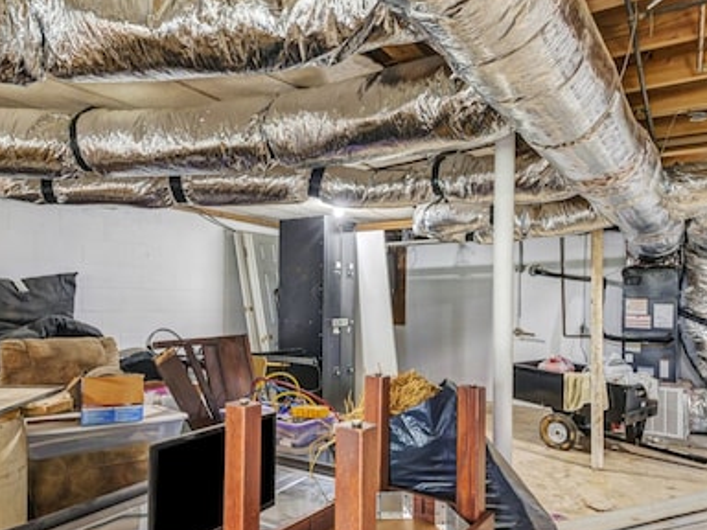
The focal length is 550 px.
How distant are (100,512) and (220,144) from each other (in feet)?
4.84

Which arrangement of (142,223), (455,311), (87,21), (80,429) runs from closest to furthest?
(87,21)
(80,429)
(142,223)
(455,311)

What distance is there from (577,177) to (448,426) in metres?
1.16

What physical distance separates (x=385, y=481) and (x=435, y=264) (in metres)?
5.79

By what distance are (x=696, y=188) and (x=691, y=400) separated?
10.2 feet

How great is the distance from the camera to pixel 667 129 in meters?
3.48

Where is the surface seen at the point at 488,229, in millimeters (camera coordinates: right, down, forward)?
(975, -254, 4254)

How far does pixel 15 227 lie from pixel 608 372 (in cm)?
522

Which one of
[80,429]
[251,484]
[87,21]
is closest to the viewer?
[251,484]

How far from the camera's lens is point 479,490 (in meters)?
1.33

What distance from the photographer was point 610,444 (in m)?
5.15

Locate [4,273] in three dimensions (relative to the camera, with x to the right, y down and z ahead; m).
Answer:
(-2.76, 0.06, 3.98)

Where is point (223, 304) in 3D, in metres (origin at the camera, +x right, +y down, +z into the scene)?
(-1.50, 0.46, 6.08)

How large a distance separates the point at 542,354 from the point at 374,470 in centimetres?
604

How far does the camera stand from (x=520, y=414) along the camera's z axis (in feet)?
21.0

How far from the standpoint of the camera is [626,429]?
5.12 metres

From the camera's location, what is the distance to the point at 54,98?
2.55 metres

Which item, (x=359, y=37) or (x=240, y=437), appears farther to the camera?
(x=359, y=37)

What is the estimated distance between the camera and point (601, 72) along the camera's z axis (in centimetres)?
171

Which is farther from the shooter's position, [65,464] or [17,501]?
[65,464]

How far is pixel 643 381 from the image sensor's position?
4.96 metres

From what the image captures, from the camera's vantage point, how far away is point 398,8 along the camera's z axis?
118cm
